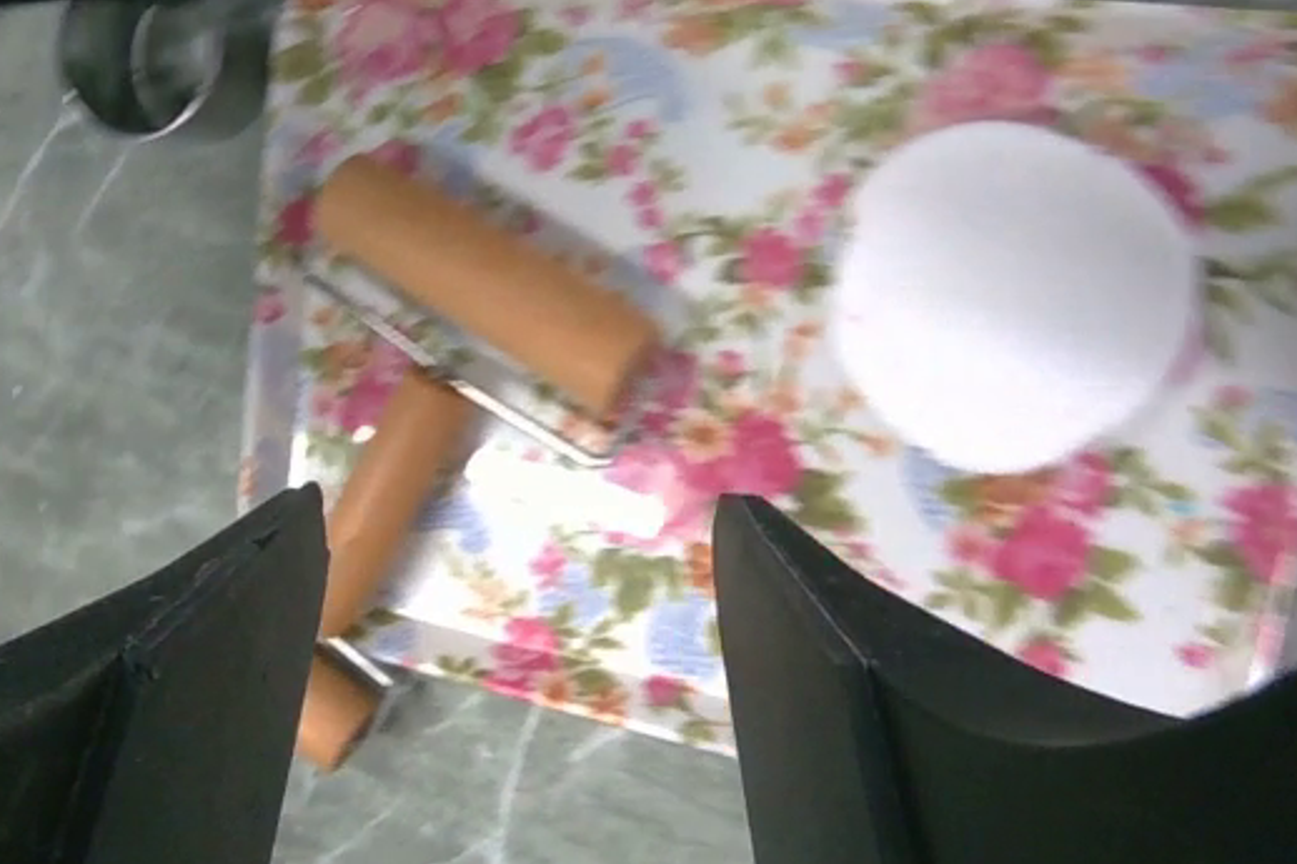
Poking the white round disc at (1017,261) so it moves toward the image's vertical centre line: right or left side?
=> right
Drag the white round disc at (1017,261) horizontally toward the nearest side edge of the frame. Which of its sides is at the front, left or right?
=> right
